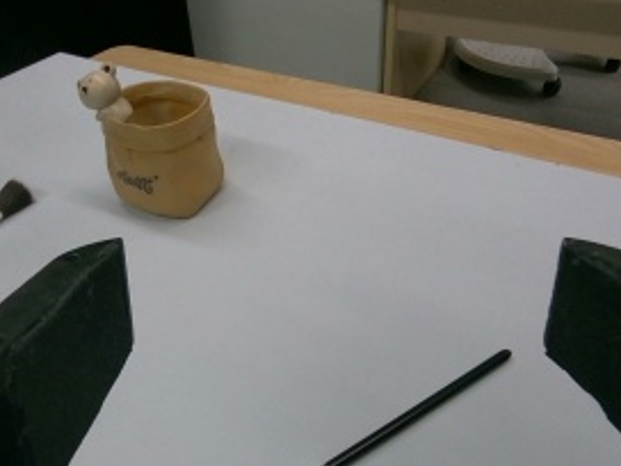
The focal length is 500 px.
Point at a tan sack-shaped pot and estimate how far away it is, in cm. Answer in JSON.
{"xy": [165, 165], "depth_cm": 33.4}
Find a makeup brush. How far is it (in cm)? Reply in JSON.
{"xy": [14, 197], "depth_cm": 38.0}
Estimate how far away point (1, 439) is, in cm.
6.2
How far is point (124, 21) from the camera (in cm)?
150.8
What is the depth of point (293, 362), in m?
0.265
